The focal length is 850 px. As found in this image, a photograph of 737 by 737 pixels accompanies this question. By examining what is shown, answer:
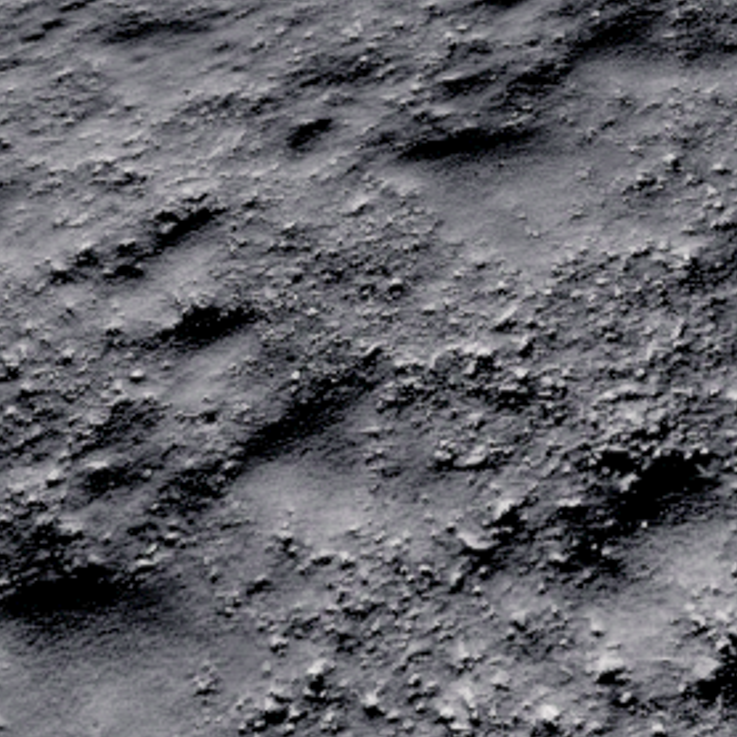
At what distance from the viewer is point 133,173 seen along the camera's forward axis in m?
7.44

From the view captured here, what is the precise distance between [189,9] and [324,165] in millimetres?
3185

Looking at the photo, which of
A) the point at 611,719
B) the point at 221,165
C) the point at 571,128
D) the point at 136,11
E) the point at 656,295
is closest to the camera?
the point at 611,719

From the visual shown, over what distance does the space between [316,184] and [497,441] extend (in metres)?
2.74

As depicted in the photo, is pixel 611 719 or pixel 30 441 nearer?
pixel 611 719

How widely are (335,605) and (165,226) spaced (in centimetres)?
346

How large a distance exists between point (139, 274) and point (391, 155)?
221 centimetres

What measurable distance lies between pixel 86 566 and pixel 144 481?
22.9 inches

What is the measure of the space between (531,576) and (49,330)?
13.3ft

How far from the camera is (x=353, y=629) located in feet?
16.3

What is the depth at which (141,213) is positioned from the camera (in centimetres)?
713

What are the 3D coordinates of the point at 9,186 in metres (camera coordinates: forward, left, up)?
(7.78, 3.28, 1.72)

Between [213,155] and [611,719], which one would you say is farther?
[213,155]

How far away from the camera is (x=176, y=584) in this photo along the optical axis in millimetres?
5379

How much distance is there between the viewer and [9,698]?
5.31 metres

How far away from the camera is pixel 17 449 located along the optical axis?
6.19 m

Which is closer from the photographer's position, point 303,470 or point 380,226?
point 303,470

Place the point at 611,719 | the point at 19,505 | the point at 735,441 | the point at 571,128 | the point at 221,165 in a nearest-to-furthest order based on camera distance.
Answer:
the point at 611,719
the point at 735,441
the point at 19,505
the point at 571,128
the point at 221,165

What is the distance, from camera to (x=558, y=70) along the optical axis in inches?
264

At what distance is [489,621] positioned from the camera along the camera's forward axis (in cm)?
479

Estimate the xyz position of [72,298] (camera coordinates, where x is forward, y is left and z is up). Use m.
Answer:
(6.80, 2.30, 0.61)

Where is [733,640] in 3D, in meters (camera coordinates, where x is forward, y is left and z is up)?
(4.42, -1.82, -1.29)

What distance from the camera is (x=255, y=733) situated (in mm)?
4850
